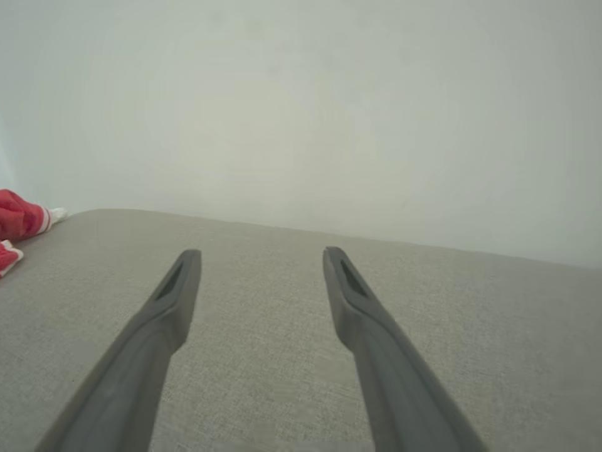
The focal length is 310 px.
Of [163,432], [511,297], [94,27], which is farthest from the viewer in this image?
[94,27]

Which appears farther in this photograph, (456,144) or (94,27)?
(94,27)

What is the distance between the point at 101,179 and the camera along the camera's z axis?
2.549ft

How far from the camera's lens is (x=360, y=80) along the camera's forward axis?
496 mm

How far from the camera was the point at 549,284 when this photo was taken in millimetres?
297

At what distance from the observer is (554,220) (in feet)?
1.557

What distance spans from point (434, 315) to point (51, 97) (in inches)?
37.62

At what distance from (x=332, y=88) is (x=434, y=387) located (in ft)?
1.699

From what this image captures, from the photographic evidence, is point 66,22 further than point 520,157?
Yes

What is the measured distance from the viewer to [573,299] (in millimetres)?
272

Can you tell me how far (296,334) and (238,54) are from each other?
19.60 inches

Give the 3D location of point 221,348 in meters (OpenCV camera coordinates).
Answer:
(-0.061, 0.095, 0.229)

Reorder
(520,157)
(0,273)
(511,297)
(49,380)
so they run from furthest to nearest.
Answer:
(520,157) > (0,273) > (511,297) > (49,380)

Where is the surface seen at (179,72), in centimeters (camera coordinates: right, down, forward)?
(-23.3, -29.3, 59.2)

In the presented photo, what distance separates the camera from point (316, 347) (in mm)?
228

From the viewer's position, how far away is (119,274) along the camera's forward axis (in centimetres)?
33.5

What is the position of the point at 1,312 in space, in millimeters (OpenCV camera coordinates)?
(-312, 89, 284)

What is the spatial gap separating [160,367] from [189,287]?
26 mm

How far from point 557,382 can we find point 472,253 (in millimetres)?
177

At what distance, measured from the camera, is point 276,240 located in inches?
15.94

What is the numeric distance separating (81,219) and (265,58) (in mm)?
434

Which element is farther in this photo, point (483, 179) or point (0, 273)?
point (483, 179)

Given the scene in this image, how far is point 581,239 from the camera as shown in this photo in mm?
470
